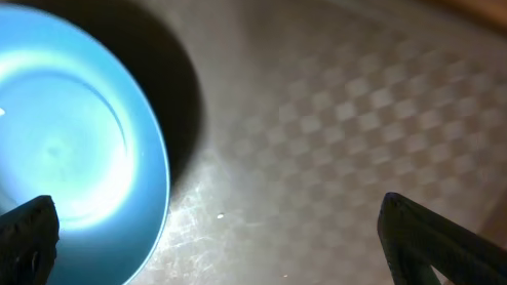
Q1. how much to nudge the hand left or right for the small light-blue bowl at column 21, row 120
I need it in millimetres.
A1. 143 millimetres left.

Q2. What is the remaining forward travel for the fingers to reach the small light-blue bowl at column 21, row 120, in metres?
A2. ~0.15 metres.

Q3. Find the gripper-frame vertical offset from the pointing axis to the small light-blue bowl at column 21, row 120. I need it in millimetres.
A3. 45 millimetres down.

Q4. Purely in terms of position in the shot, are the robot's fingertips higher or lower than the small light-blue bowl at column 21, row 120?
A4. Lower.

